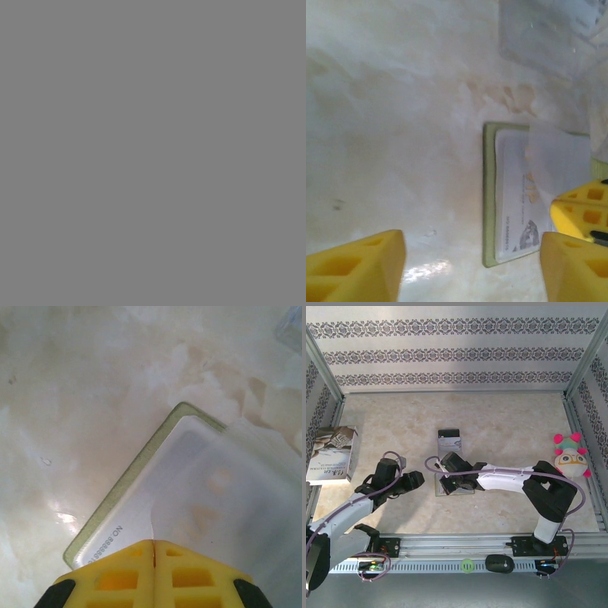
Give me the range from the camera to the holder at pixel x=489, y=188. 7.2 inches.
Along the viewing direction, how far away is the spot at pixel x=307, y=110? 4.6 inches.
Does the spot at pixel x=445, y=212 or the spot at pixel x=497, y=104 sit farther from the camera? The spot at pixel x=497, y=104.
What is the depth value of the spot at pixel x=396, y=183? 5.6 inches.
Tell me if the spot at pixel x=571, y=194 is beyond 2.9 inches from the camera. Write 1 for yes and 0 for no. 1
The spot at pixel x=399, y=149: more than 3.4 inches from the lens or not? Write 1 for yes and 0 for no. 1
